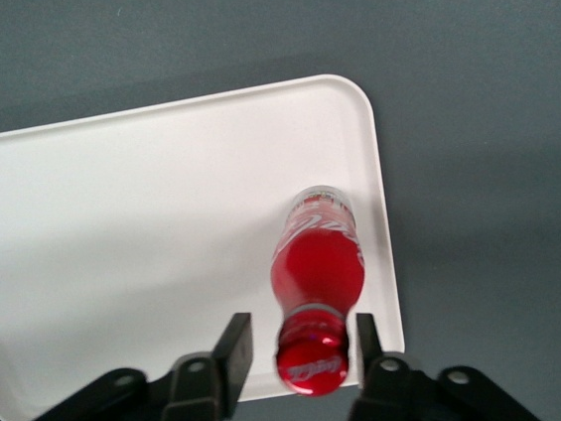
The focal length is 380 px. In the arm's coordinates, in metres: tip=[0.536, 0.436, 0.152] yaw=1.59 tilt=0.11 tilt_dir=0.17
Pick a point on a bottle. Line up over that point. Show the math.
Bottle: pixel (319, 261)
Spot straight below the gripper: (298, 333)
Error right in the picture ≈ 0.009 m
Error up in the picture ≈ 0.019 m
Picture right, in the arm's axes = (cos(yaw), sin(yaw)) = (cos(1.59), sin(1.59)) = (-0.019, 1.000)
Picture up, in the arm's axes = (-sin(yaw), cos(yaw)) = (-1.000, -0.019)
Move = error right × picture right + error up × picture up = 0.009 × (-0.019, 1.000) + 0.019 × (-1.000, -0.019) = (-0.019, 0.009) m
Target = tip + move = (0.536, 0.436) + (-0.019, 0.009) = (0.517, 0.445) m
Length of the move = √((-0.019)² + 0.009²) = 0.021 m
Lined up before moving (within 0.02 m)? 0.021 ≥ 0.02, so no
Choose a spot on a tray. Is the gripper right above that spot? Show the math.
Tray: pixel (142, 218)
Spot straight below the gripper: (298, 333)
Error right in the picture ≈ -0.135 m
Error up in the picture ≈ 0.005 m
Picture right, in the arm's axes = (cos(yaw), sin(yaw)) = (cos(1.59), sin(1.59)) = (-0.019, 1.000)
Picture up, in the arm's axes = (-sin(yaw), cos(yaw)) = (-1.000, -0.019)
Move = error right × picture right + error up × picture up = -0.135 × (-0.019, 1.000) + 0.005 × (-1.000, -0.019) = (-0.002, -0.135) m
Target = tip + move = (0.536, 0.436) + (-0.002, -0.135) = (0.534, 0.301) m
Length of the move = √((-0.002)² + (-0.135)²) = 0.135 m
Lined up (within 0.02 m)? 0.135 ≥ 0.02, so no
